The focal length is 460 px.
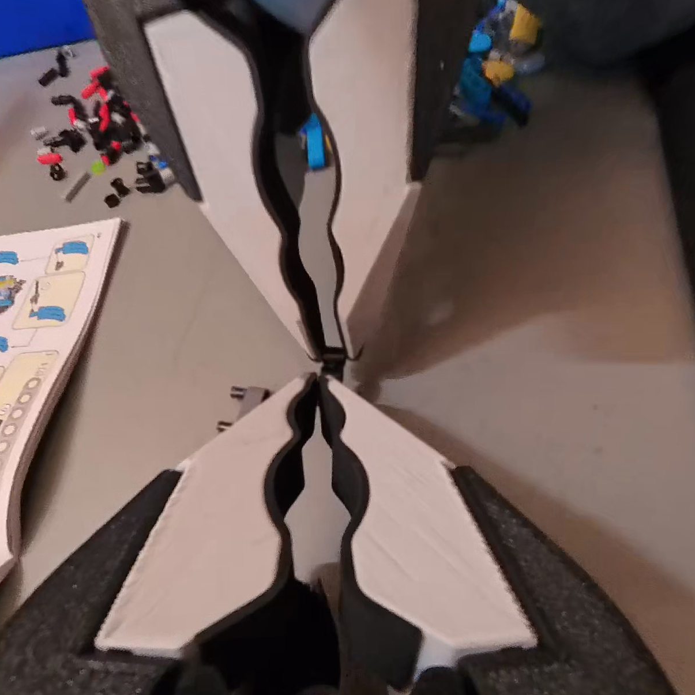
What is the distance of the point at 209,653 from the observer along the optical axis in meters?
0.056

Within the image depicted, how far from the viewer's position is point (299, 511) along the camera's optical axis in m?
0.164

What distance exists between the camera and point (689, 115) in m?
0.219

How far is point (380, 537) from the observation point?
0.248 feet

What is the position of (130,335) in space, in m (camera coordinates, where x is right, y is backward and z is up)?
(-0.107, -0.226, 0.003)

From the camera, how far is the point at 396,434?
0.105m

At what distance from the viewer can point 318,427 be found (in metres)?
0.178

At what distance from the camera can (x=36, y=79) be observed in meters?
0.384

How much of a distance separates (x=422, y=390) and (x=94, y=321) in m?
0.169

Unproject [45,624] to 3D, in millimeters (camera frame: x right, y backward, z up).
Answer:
(-43, -58, -39)

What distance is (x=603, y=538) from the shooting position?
0.143 metres

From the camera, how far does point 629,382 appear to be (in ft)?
0.563

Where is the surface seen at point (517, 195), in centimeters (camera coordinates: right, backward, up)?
(7.6, -23.2, 6.5)

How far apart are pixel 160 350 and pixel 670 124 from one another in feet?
0.807
